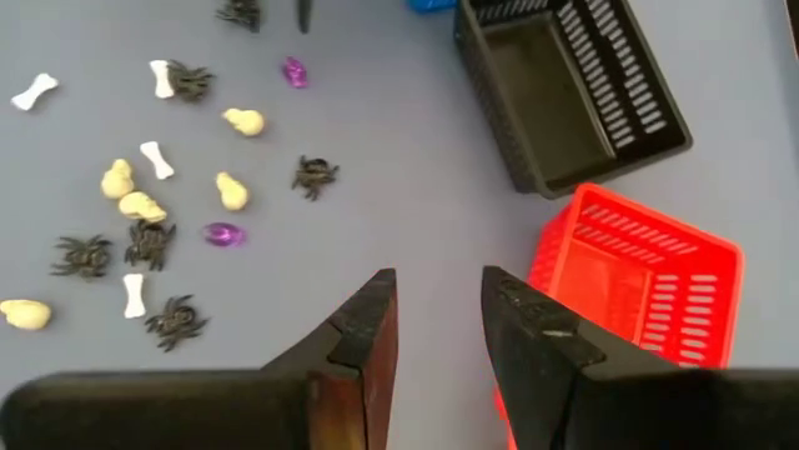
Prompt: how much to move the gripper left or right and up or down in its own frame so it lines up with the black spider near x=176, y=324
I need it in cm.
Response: Left 14.0 centimeters / down 8.2 centimeters.

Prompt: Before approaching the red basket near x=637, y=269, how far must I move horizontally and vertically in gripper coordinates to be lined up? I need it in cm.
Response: Right 16.2 centimeters / down 7.6 centimeters.

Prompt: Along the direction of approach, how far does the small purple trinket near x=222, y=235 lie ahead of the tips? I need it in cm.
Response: Around 13.4 centimeters.

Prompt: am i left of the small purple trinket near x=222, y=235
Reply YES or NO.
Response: NO.

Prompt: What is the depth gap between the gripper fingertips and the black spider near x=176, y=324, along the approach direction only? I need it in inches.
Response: Around 4.1 inches.

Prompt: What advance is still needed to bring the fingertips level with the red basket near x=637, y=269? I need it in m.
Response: Around 0.164 meters.

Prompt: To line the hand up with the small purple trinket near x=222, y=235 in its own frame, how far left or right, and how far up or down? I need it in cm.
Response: Left 11.8 centimeters / down 3.8 centimeters.

